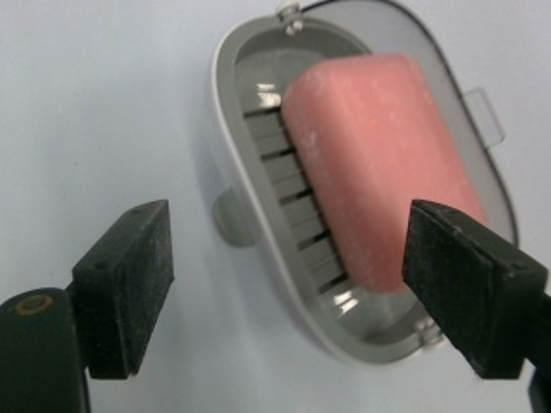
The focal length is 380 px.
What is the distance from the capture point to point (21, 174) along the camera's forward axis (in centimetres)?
16.9

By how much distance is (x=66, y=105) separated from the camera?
17.4 cm

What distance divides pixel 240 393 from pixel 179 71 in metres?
0.153

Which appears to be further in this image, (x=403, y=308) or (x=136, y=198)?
(x=136, y=198)

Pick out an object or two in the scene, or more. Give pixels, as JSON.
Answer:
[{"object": "grey soap dish", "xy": [235, 129]}]

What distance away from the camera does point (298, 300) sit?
11.2 cm

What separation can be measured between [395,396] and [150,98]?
0.179m

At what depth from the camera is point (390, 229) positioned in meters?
0.121

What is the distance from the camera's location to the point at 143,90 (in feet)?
0.583

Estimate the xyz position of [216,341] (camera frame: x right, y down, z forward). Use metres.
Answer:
(-0.027, 0.061, 0.167)

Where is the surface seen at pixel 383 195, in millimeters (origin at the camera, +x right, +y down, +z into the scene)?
(35, -4, 122)

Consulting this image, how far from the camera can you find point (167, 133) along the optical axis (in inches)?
6.93

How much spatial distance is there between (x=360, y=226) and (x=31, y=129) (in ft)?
0.516

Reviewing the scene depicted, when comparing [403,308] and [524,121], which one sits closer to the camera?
[403,308]

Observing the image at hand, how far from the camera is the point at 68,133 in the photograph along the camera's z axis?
0.173 m

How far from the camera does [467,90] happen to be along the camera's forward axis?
188mm

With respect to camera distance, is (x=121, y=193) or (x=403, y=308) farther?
(x=121, y=193)

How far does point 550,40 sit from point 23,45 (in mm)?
262
